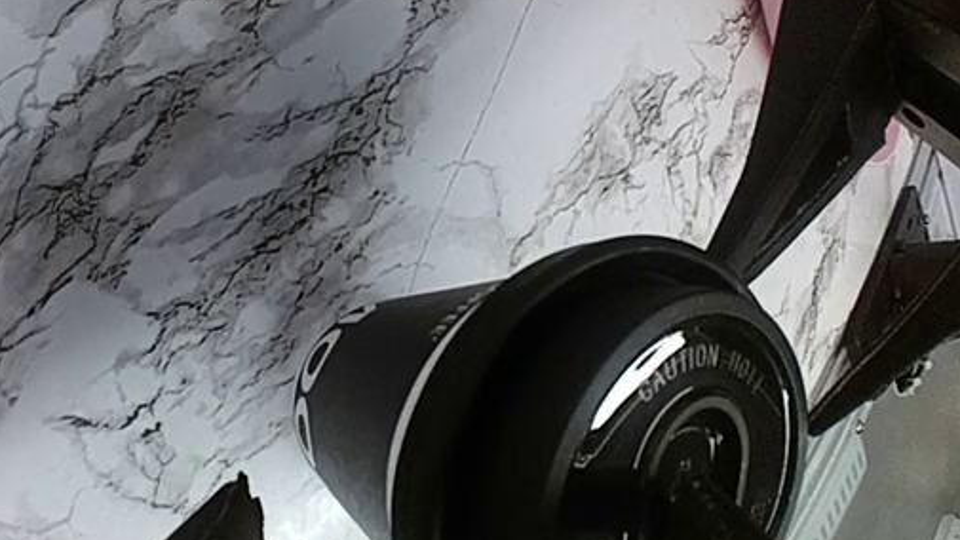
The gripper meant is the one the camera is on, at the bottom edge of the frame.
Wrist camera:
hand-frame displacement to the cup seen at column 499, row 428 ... right by 0.5 cm; up by 1.9 cm; forward by 0.2 cm
